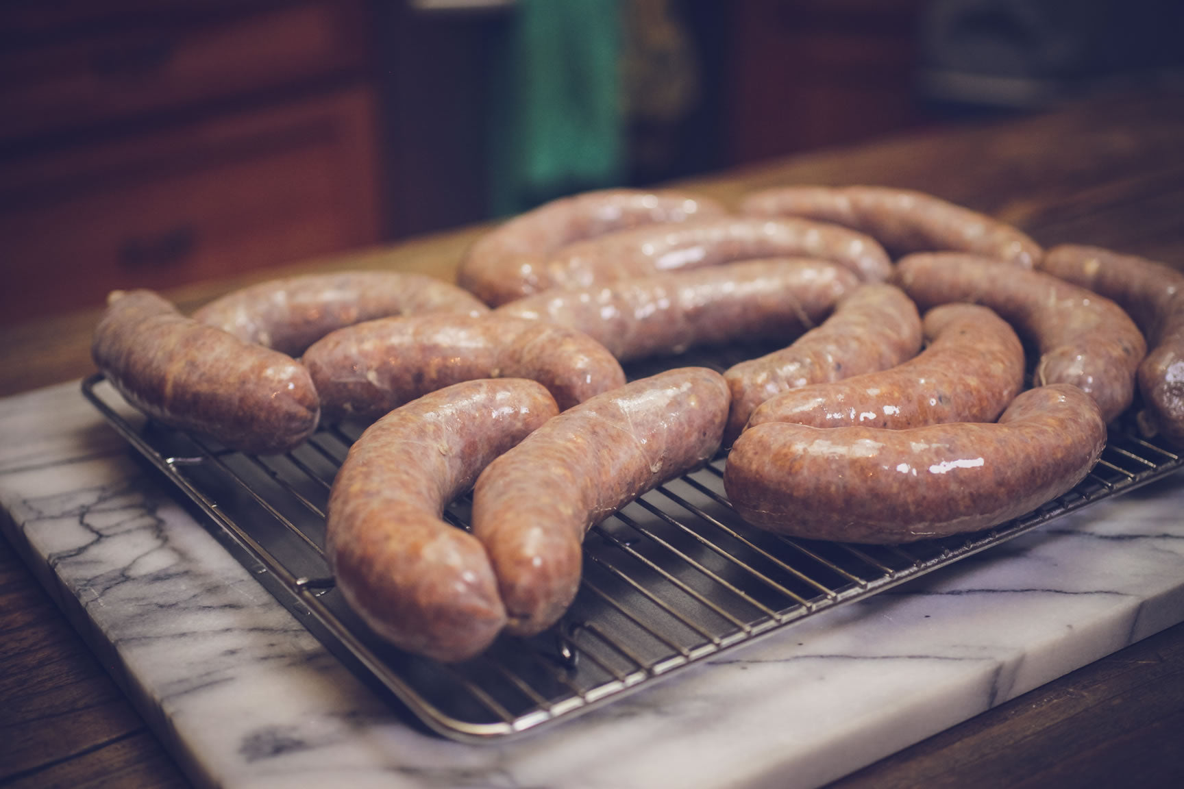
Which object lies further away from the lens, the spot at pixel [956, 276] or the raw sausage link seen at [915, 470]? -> The spot at pixel [956, 276]
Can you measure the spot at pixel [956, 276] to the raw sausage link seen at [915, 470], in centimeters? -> 14.7 centimetres
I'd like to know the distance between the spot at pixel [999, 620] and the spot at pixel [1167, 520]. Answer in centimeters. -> 8.7 centimetres
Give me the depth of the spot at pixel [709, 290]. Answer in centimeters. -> 67.0 centimetres
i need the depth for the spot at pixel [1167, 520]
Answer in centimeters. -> 59.6 centimetres
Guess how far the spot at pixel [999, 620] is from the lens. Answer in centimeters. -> 55.4 centimetres
